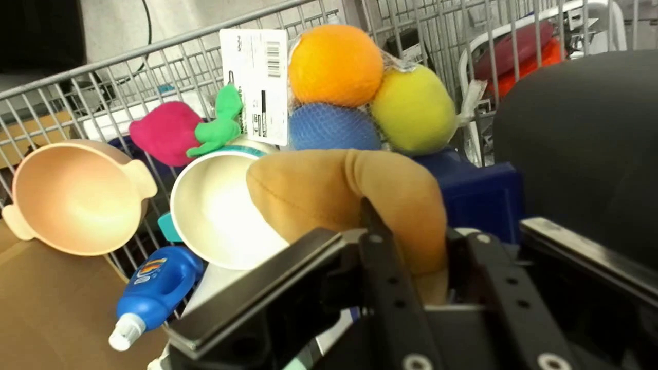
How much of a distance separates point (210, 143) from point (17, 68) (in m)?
0.869

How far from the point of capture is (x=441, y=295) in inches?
5.44

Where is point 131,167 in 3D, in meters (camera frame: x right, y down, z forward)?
(-0.186, -0.017, 0.357)

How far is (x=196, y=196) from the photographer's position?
38.6cm

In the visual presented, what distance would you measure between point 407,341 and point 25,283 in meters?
0.434

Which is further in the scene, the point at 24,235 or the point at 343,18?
the point at 343,18

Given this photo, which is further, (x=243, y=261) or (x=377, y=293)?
(x=243, y=261)

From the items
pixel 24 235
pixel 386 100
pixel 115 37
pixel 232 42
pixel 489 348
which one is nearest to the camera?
pixel 489 348

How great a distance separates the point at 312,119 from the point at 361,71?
0.057 metres

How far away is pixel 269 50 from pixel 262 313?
0.284 meters

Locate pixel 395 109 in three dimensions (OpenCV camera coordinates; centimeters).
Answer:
(5.7, -6.5, 32.0)

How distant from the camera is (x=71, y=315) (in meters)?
0.400

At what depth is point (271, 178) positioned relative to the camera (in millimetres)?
190

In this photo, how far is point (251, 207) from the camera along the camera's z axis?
0.404m

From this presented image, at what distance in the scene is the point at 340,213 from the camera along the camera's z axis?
6.59 inches

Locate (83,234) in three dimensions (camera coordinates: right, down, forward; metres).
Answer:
(-0.260, 0.053, 0.402)

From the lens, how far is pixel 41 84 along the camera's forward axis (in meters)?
0.380

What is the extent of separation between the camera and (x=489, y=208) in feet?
0.845

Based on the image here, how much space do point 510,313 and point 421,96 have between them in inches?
9.87

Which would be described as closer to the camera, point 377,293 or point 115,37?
point 377,293

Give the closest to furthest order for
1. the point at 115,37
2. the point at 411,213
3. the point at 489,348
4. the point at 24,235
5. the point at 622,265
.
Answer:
the point at 489,348, the point at 622,265, the point at 411,213, the point at 24,235, the point at 115,37

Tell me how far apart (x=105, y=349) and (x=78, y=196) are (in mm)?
174

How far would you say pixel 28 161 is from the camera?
361mm
